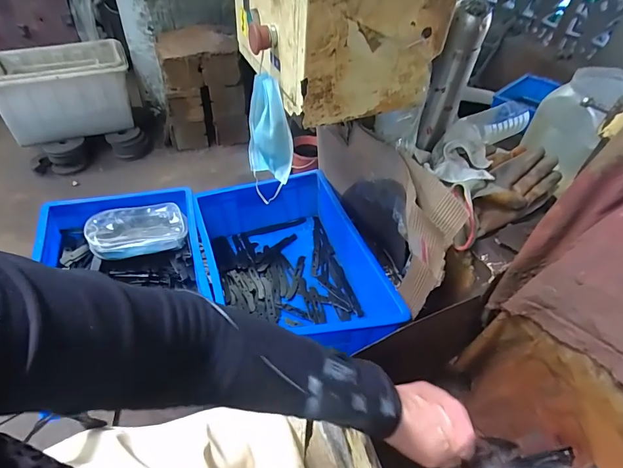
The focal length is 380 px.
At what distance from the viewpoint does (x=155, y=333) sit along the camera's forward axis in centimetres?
25.5

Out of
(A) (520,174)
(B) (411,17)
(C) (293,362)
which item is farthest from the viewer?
(A) (520,174)

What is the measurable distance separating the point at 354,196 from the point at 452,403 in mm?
460

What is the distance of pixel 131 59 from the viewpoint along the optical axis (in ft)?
7.164

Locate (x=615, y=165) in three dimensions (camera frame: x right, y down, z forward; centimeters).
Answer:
(32.8, -7.5, 44.7)

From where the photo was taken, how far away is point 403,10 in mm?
456

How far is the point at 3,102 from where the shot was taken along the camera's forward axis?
70.66 inches

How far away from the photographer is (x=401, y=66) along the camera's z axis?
1.670 ft

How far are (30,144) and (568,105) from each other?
237.1 centimetres

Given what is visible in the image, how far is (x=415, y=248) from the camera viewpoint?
59.7 cm

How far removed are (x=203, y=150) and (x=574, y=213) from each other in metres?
2.013

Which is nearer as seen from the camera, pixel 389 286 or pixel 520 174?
pixel 520 174

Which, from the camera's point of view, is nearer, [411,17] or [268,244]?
[411,17]

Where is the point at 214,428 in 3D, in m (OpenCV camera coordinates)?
(-0.141, 0.281, 0.539)

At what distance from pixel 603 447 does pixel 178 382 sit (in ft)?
1.451

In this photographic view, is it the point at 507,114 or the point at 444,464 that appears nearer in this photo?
the point at 444,464

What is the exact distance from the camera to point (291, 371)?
1.057ft

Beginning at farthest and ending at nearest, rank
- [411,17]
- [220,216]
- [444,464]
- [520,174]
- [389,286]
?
[220,216], [389,286], [520,174], [411,17], [444,464]

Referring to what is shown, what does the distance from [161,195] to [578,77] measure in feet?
2.627

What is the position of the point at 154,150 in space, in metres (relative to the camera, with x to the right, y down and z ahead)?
(-0.899, -0.477, 2.097)

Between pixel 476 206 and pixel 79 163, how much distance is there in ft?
7.051

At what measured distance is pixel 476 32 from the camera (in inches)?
22.45

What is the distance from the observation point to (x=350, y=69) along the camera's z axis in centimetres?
48.4
